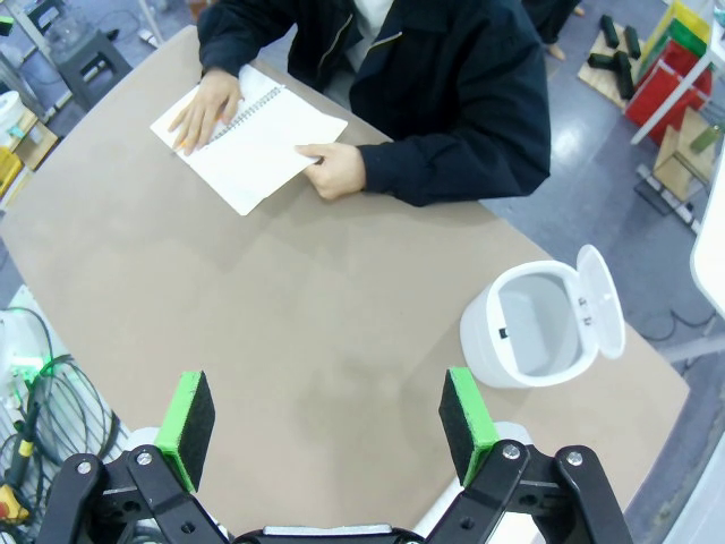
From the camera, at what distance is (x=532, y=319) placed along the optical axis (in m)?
0.532

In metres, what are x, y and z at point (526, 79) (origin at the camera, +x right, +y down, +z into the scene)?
(0.217, -0.270, 0.474)

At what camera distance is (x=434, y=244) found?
0.573 metres

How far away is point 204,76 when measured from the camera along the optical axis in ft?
2.012

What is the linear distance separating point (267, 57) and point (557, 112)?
4.605ft

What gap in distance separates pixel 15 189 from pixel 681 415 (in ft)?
10.712

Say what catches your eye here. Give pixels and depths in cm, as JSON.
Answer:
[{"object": "notebook", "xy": [221, 136], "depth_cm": 62.4}, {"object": "paper", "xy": [281, 138], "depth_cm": 62.0}]

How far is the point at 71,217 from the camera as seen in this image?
0.594 meters

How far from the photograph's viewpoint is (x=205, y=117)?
59.7 centimetres

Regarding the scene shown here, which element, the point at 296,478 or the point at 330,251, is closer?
the point at 296,478

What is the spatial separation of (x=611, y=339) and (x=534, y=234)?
4.200 feet

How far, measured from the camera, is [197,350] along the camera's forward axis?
537mm

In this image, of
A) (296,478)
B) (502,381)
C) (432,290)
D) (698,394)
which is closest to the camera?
(502,381)

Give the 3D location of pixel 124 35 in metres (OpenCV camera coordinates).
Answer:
(-1.426, -1.463, 1.830)

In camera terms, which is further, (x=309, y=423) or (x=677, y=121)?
(x=677, y=121)

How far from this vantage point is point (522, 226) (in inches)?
60.05

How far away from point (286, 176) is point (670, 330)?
1.699 m

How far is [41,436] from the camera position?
62.2 cm
